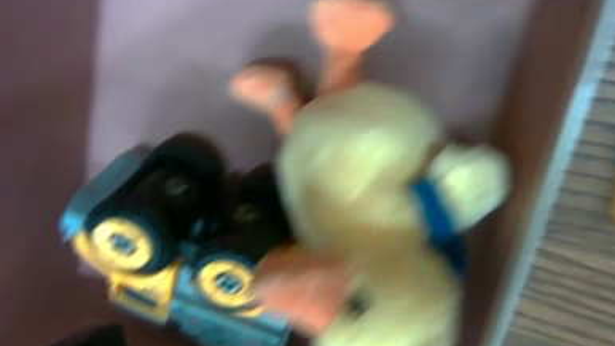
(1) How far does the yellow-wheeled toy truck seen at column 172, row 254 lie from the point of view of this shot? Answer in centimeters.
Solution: It's 20.7 cm away.
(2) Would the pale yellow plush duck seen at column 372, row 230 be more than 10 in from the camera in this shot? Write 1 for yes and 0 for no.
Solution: 0
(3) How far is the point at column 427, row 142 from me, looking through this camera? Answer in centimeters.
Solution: Looks like 18.7 cm.
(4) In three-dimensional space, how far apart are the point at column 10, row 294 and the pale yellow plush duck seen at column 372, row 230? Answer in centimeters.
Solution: The distance is about 16.2 cm.
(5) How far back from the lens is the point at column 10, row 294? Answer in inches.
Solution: Looks like 9.3 in.
